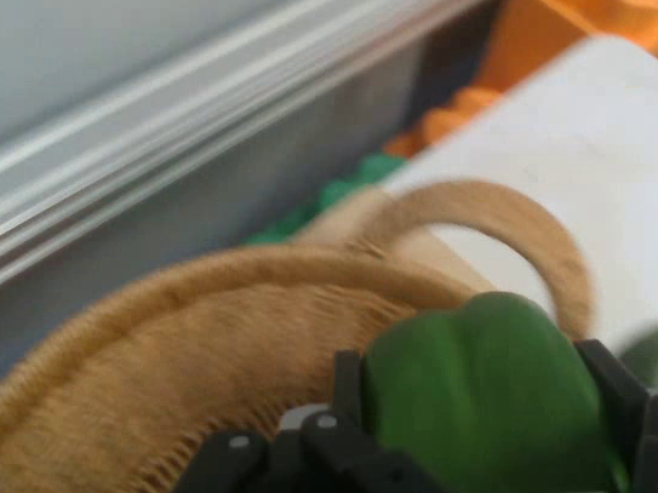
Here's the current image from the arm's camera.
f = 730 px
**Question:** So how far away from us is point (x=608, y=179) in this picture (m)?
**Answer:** 0.509 metres

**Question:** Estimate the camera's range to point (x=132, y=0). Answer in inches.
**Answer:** 21.0 inches

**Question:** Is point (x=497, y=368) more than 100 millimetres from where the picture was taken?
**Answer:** Yes

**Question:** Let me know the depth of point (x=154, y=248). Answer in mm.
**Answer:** 743 millimetres

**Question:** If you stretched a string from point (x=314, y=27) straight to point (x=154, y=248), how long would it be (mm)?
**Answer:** 278 millimetres

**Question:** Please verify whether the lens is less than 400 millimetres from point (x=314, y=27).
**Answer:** No

